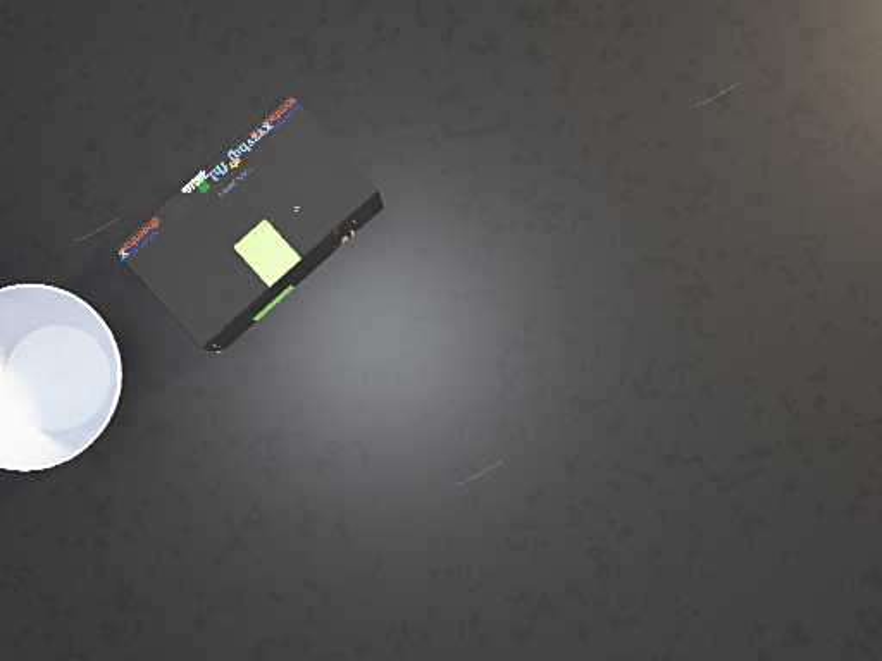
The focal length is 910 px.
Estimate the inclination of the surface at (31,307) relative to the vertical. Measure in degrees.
roughly 27 degrees
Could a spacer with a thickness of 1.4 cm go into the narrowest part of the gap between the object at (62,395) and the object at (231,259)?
yes
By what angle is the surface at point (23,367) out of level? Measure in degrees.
roughly 0 degrees
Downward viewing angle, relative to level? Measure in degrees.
roughly 86 degrees
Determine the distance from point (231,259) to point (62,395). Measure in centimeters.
roughly 11.3 cm
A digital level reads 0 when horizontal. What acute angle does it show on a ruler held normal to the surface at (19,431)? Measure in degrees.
roughly 31 degrees
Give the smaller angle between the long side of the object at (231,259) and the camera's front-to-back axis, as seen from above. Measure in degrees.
roughly 46 degrees
